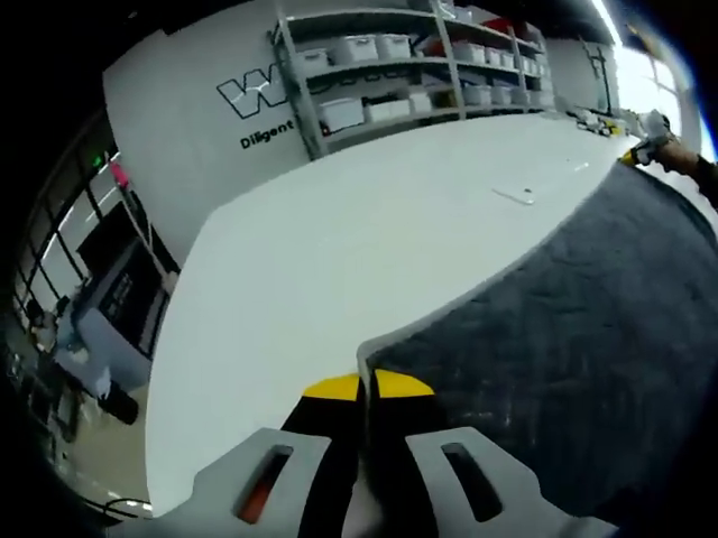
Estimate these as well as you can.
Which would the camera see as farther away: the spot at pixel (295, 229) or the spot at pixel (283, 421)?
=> spot at pixel (295, 229)
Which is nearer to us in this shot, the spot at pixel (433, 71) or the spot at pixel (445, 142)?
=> spot at pixel (445, 142)
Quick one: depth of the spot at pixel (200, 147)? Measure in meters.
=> 1.574
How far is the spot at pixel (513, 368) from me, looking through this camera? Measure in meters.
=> 0.100
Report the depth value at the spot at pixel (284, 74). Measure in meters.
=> 1.561
